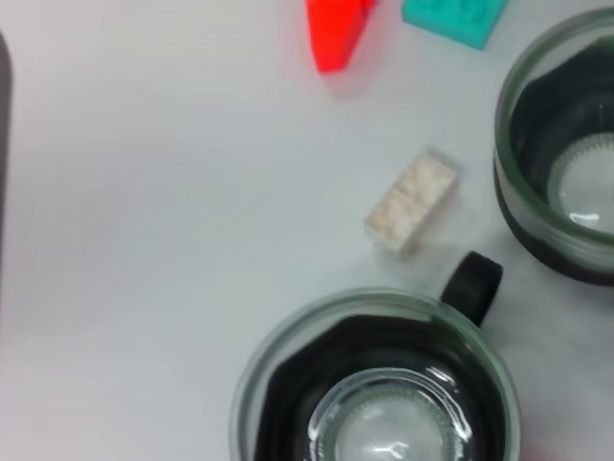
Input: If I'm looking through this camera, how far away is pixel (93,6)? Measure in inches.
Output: 13.8 in, roughly.
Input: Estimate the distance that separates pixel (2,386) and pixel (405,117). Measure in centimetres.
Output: That's roughly 16.2 cm.
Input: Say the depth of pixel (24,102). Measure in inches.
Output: About 13.3 in from the camera.
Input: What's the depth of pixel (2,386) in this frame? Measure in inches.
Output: That's 11.8 in.
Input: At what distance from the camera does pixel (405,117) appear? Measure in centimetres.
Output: Pixel (405,117) sits about 31.1 cm away.
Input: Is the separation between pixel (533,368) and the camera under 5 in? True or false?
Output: false
